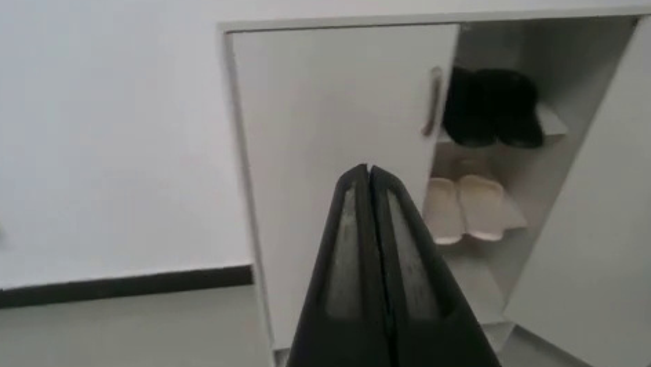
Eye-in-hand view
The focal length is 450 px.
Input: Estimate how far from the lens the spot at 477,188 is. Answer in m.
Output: 0.731
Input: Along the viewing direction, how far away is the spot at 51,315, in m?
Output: 0.908
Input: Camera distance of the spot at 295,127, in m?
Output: 0.453
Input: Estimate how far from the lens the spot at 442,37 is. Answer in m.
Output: 0.419
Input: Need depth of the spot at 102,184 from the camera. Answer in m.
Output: 0.760
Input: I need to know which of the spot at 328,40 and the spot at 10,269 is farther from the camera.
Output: spot at 10,269
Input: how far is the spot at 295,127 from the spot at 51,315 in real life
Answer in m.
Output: 0.763
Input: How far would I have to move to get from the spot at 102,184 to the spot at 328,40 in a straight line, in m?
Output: 0.532
